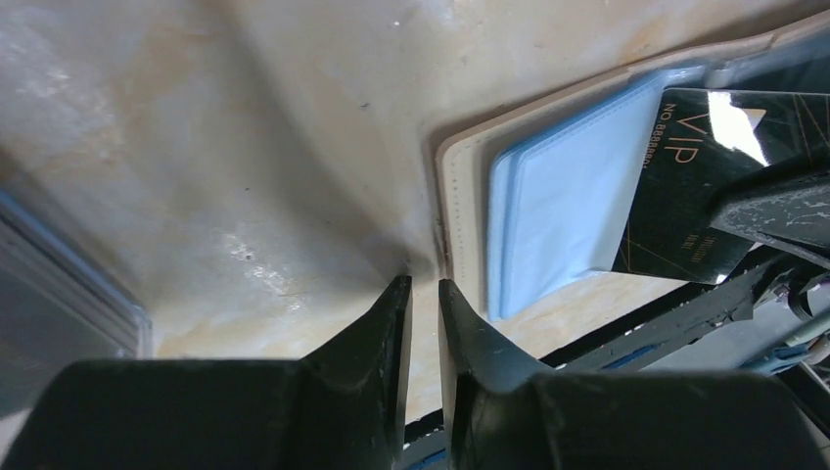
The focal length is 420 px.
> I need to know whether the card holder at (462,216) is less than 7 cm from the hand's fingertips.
yes
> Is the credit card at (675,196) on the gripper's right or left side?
right
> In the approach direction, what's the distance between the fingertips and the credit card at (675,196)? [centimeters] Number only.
2.4
